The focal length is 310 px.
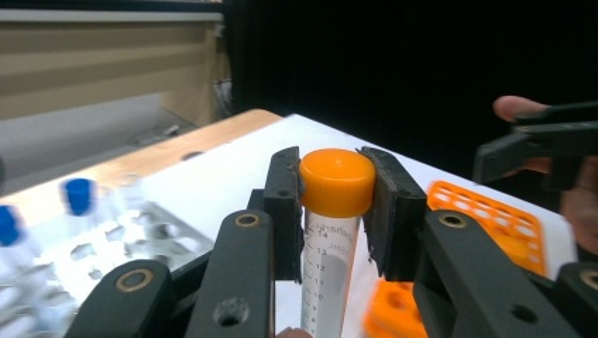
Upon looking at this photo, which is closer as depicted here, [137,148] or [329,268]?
[329,268]

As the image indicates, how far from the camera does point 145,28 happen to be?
145.9cm

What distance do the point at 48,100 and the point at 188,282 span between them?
1.623m

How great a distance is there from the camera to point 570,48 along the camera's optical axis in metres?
0.813

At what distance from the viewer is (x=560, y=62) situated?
0.832 meters

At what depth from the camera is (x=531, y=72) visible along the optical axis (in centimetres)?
87.6

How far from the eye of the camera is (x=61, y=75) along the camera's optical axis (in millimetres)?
1278

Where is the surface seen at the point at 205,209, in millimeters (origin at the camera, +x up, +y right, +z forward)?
(-48, -113, 371)

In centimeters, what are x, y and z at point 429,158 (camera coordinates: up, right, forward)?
(4.0, 48.6, 113.7)

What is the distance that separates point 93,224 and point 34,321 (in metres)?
0.059

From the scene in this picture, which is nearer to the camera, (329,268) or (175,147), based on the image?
(329,268)

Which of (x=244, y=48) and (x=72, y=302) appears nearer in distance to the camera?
(x=72, y=302)

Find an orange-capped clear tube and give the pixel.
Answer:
(336,185)

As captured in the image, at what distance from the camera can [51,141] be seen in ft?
5.633

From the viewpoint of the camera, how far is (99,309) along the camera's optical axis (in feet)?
0.167

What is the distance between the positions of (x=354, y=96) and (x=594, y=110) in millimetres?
1096

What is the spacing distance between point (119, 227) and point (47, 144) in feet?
6.337

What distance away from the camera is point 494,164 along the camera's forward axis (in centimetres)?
19.4
